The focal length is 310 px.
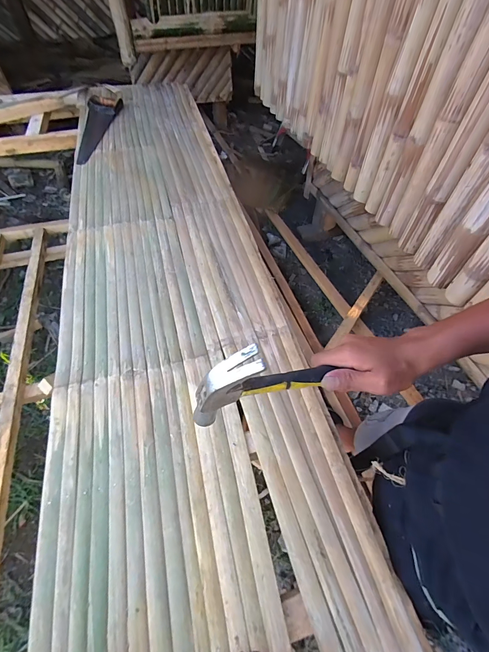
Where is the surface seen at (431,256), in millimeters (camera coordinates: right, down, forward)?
(496, -184, 815)

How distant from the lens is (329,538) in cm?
44.5

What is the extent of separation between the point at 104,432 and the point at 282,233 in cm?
177.3

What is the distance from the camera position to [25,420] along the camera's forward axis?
4.467ft

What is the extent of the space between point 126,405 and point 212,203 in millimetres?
642

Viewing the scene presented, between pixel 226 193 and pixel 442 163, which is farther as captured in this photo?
pixel 226 193

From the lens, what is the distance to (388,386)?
32.4 centimetres

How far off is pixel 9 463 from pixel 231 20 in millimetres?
2783

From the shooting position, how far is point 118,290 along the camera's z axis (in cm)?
72.3

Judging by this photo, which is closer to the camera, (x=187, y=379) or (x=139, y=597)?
(x=139, y=597)

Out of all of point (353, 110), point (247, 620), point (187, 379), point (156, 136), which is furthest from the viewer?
point (156, 136)

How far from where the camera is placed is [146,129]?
1215mm

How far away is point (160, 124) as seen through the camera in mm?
1244

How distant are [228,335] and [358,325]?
1.157 meters

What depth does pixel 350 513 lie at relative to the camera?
1.496 feet

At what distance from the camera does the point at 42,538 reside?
1.507ft

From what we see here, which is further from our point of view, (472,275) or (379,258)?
(379,258)

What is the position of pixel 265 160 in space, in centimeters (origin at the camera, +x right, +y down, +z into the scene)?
(17.3, -138.7, 256.6)

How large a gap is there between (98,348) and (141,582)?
1.306 feet

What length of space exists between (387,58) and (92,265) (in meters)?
0.897

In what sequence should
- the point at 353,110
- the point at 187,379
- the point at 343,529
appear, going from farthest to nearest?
1. the point at 353,110
2. the point at 187,379
3. the point at 343,529

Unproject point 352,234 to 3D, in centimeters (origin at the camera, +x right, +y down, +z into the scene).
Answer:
(55.3, -47.4, 158.5)

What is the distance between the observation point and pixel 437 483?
343mm
